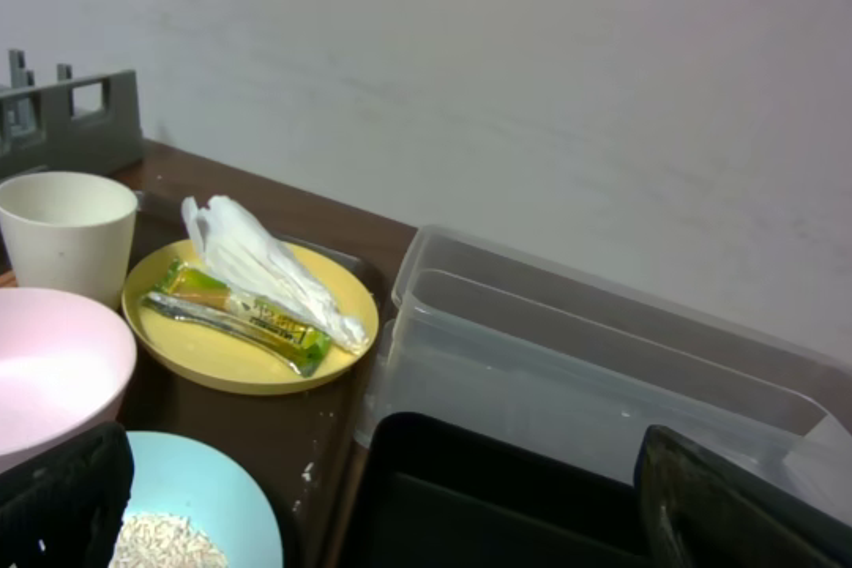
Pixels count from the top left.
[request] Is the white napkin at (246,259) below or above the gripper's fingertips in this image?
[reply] above
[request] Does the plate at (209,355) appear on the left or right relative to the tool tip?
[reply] left
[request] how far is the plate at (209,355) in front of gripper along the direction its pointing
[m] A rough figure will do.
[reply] 0.22 metres
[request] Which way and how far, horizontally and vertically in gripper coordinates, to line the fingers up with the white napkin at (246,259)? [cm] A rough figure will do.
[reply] 11 centimetres to the left, 8 centimetres down
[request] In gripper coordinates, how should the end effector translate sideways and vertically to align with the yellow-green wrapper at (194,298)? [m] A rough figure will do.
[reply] 0.13 metres to the left, 0.09 metres down
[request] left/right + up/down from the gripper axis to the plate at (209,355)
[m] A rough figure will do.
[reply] 0.12 metres to the left, 0.12 metres down
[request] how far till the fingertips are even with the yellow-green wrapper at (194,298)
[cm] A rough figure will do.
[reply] 26 centimetres
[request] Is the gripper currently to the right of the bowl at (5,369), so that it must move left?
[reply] yes
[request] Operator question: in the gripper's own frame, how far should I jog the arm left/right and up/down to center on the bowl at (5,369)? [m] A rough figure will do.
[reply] 0.21 metres to the left, 0.09 metres down
